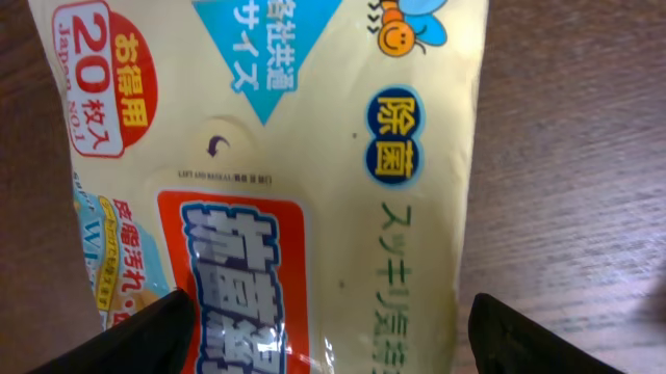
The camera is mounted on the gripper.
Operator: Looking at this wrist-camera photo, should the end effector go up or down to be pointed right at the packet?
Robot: Direction: up.
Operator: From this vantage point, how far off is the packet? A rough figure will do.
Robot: About 7 cm.
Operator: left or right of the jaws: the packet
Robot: Hmm, left.
